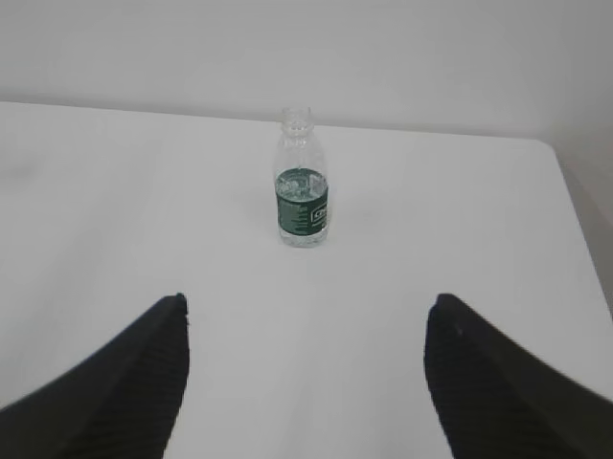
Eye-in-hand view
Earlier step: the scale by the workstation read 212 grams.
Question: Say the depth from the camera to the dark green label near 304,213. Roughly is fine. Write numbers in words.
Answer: Twenty inches

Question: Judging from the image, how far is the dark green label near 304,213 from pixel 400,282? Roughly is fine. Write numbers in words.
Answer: Five inches

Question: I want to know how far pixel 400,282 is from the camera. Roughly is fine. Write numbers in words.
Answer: Twenty inches

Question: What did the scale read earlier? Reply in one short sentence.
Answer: The scale read 212 grams.

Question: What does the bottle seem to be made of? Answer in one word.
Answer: Plastic

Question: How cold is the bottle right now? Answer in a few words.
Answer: Can't tell from the photo.

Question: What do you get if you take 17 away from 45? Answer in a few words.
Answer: It's 28.

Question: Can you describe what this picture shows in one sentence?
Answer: A clear bottle with a green label stands on a plain white surface, with two dark gripper fingers reaching in from the bottom corners.

